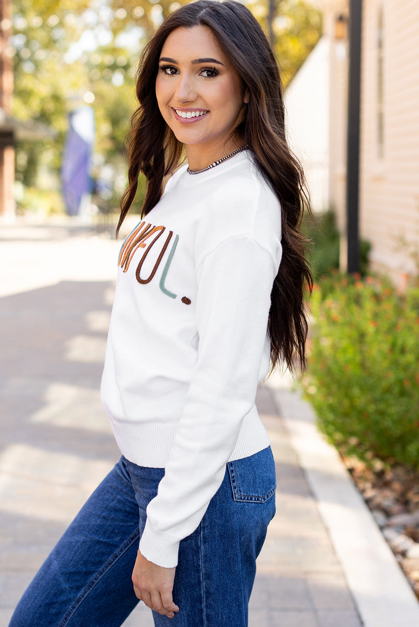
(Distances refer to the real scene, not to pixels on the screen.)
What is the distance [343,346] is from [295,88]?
17.7 metres

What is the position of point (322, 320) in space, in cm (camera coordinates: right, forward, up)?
(76, 502, -5)

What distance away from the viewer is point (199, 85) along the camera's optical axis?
1.63m

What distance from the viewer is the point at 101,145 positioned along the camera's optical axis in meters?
47.2

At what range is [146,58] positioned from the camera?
72.0 inches

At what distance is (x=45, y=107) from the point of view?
33312 mm

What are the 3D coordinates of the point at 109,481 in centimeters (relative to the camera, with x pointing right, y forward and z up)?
(-26, 190, -43)

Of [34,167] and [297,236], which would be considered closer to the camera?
[297,236]

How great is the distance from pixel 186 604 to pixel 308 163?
44.9 inches

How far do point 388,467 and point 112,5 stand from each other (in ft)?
48.1

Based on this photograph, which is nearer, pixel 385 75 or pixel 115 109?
pixel 385 75

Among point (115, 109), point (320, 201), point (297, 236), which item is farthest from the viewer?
point (115, 109)

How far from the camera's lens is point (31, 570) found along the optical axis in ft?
10.7

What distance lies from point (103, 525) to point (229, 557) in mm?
423

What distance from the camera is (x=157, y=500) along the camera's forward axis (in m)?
1.46

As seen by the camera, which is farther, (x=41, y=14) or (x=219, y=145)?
(x=41, y=14)

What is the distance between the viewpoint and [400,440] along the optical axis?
4234 mm

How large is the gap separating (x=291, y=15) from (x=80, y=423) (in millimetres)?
17202

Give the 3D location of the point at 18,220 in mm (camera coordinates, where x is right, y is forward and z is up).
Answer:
(-7549, 29297, 3676)

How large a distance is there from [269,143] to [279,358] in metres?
0.56

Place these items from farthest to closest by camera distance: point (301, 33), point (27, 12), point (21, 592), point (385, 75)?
point (27, 12)
point (301, 33)
point (385, 75)
point (21, 592)

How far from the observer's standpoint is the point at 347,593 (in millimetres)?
3092

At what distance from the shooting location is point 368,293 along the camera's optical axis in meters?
5.11
